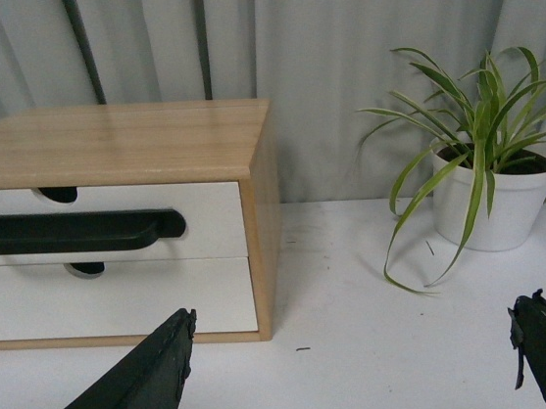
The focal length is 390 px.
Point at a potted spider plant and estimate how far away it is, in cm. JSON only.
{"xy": [490, 161], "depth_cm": 52.4}
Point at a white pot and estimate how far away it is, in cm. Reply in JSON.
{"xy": [521, 194], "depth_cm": 51.4}
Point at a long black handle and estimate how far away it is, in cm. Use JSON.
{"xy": [124, 230], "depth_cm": 33.5}
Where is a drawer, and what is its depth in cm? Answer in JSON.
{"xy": [39, 301], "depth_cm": 40.5}
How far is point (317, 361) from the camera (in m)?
0.416
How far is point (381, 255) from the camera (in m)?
0.583
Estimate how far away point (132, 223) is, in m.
0.341
